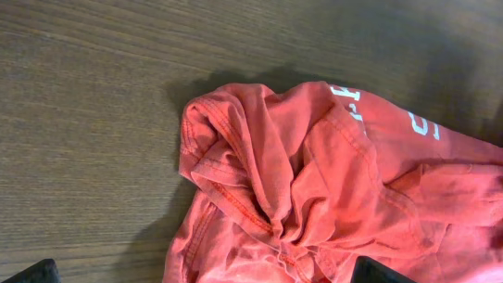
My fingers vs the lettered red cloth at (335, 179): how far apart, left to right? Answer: Right: 10.2cm
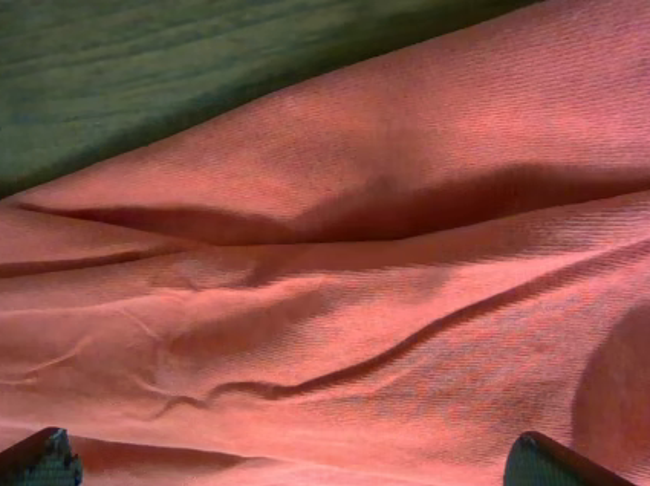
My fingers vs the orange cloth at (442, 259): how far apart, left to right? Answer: Right: 3.5cm
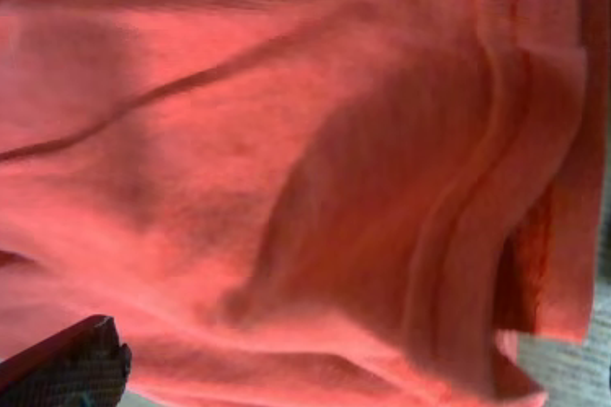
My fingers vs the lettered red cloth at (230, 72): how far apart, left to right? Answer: Left: 2.6cm
